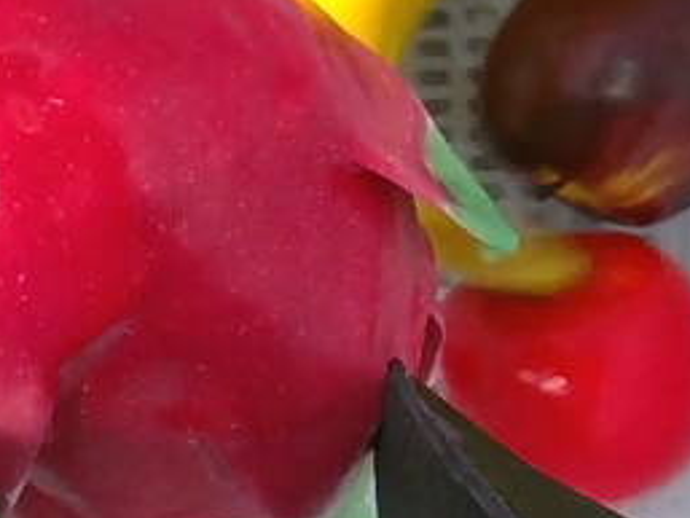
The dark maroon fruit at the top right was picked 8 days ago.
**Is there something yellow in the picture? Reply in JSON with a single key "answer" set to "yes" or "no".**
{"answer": "yes"}

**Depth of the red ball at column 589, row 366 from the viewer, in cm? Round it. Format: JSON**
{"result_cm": 29}

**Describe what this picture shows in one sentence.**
A close-up of a large pinkish-red fruit that looks like a dragon fruit, with a shiny red round item, a dark maroon fruit and something yellow beside it, and a dark gripper tip at the bottom edge.

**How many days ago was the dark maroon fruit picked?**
It was picked 8 days ago.

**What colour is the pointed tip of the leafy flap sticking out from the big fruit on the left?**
Light green

